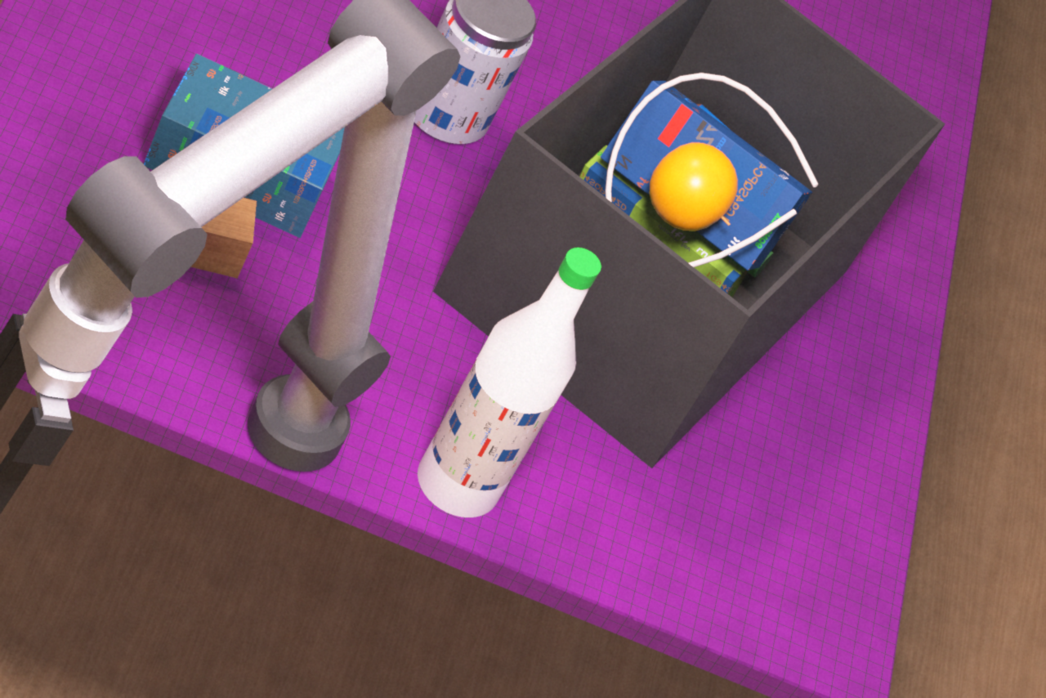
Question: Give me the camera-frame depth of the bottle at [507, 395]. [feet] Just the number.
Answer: 7.9

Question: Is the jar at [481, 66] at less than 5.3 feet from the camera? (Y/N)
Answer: N

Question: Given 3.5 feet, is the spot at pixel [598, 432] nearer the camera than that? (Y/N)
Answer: N

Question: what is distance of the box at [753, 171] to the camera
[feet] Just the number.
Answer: 8.7

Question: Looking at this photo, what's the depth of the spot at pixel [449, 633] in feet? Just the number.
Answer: 11.6

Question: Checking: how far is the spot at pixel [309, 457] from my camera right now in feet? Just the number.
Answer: 8.1

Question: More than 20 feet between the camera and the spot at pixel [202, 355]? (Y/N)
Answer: N

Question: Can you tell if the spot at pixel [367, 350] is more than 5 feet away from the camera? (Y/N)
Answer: Y

